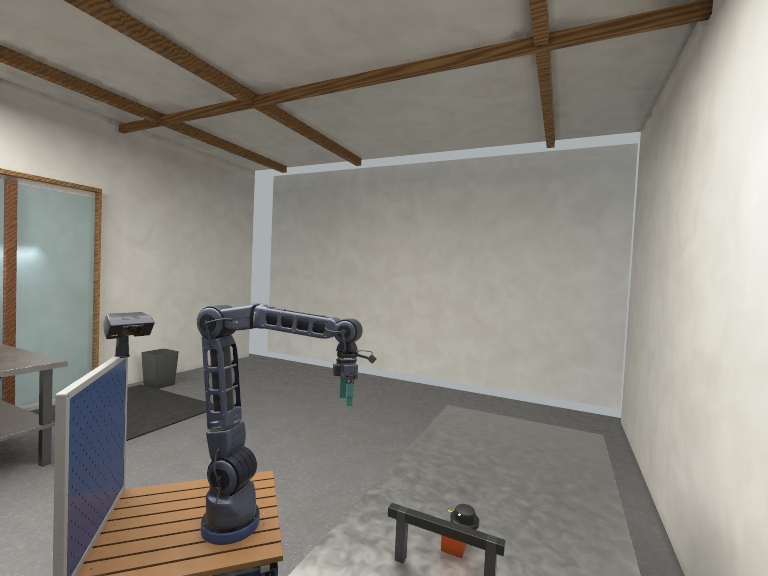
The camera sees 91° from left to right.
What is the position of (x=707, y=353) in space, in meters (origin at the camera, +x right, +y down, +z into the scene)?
(1.891, 0.383, 2.206)

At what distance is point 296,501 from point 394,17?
12.456 ft

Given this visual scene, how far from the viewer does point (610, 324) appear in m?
5.482

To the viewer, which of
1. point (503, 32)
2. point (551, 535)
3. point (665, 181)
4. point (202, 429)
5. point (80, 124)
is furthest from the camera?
point (80, 124)

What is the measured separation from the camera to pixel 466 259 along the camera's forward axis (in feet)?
20.894

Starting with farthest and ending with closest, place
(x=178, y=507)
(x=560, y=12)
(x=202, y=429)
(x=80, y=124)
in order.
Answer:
(x=80, y=124) → (x=202, y=429) → (x=560, y=12) → (x=178, y=507)

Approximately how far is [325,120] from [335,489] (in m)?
4.247

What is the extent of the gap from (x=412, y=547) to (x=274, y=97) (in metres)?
4.240

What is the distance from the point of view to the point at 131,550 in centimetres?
124.3

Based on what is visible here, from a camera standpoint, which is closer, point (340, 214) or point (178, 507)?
point (178, 507)

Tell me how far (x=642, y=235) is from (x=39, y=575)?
18.960 ft

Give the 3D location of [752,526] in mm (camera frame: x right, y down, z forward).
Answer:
(1567, 1014, 1605)

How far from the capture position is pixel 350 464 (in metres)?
3.528

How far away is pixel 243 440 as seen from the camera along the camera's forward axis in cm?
139.5

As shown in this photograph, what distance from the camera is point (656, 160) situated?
382.1cm

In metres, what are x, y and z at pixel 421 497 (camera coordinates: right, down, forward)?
(0.150, 0.840, 1.512)

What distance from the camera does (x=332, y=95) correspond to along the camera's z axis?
419.9 centimetres

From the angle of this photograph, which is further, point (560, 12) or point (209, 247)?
point (209, 247)

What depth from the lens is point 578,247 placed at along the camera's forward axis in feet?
18.529

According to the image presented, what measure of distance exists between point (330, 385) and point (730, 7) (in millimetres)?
5694

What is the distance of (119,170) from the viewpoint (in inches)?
208.14

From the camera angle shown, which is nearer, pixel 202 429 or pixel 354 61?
pixel 354 61

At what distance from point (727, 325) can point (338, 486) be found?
2.875 metres
